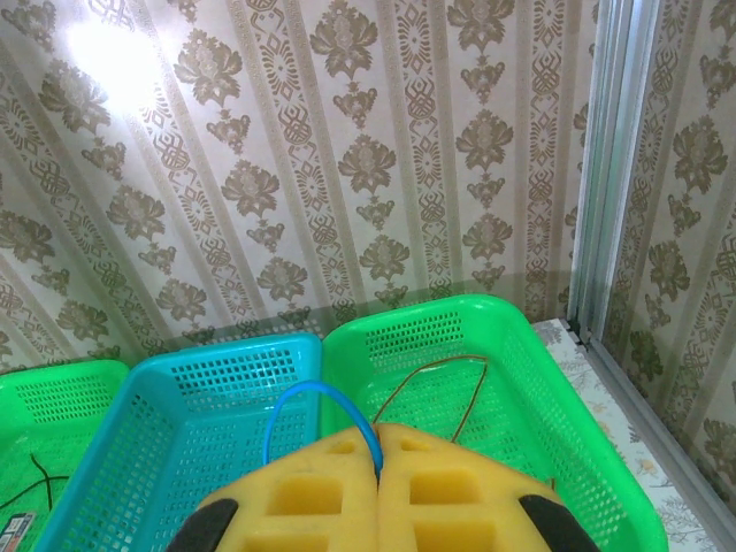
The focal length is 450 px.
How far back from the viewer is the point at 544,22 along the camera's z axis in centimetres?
46.3

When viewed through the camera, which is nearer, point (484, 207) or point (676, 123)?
point (676, 123)

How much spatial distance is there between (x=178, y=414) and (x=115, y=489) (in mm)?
131

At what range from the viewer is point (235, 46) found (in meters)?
0.45

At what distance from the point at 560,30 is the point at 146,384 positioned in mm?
651

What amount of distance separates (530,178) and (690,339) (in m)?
0.26

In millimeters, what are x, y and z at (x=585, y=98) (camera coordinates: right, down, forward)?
(247, -204, 513)

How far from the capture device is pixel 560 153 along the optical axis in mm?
549

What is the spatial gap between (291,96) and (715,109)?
15.74 inches

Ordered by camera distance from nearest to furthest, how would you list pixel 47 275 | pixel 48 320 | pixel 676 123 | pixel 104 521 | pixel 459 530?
pixel 459 530 → pixel 676 123 → pixel 104 521 → pixel 47 275 → pixel 48 320

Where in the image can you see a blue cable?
(308, 385)

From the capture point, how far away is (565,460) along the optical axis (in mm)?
463

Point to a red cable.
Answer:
(470, 407)

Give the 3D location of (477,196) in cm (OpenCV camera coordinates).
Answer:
(13.5, -10.1, 57.0)

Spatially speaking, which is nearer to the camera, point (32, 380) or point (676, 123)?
point (676, 123)

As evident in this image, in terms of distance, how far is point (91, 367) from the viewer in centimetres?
62.3

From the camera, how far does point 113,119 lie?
47.0cm

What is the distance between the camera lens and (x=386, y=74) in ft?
1.56

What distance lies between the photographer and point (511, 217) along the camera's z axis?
1.948 feet
